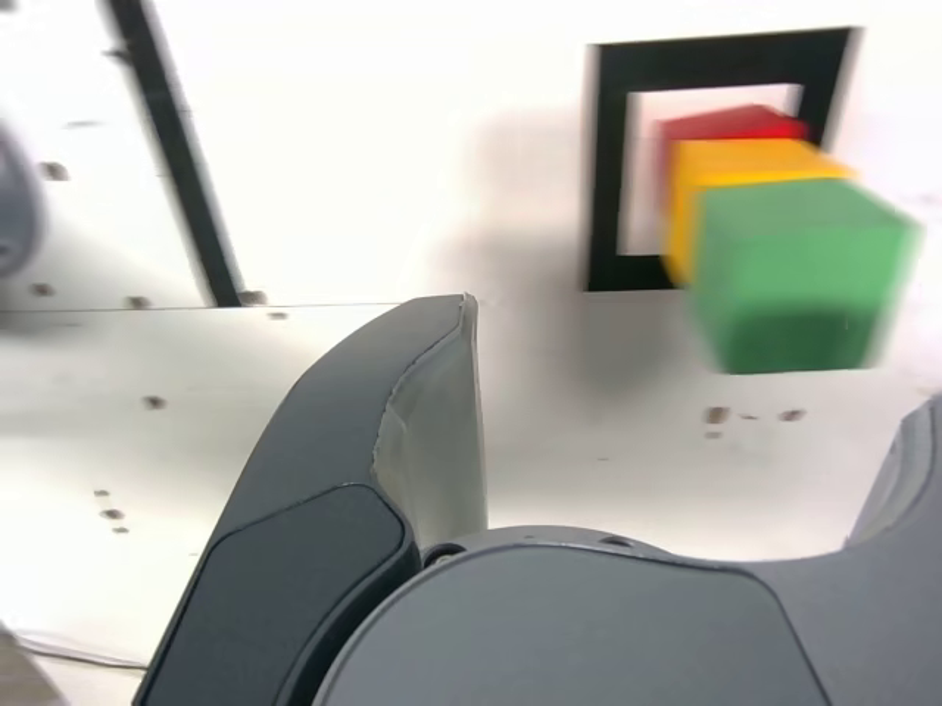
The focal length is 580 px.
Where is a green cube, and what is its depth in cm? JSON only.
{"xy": [799, 261], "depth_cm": 13.8}
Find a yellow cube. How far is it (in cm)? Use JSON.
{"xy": [704, 162], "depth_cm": 18.0}
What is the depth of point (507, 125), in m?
0.240
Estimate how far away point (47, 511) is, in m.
0.401
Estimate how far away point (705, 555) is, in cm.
37.6
